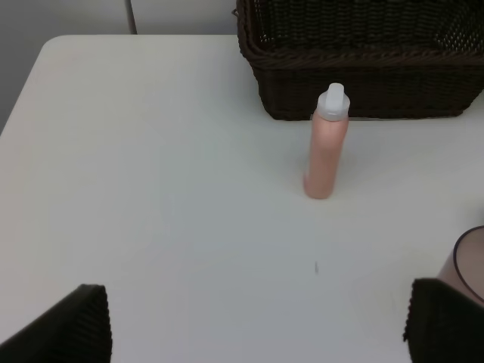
<question>Find the displacement vector from the gripper fingertips to the pink bottle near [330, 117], in millimetres, with components along the camera axes, x right, y down, z forward.</question>
<answer>(68, -87, 269)</answer>
<question>Compute the offset of the mauve cup from the fingertips (where they meet when closed) in the camera frame, x right, y down, z forward, in millimetres.</question>
<answer>(149, 15, 196)</answer>
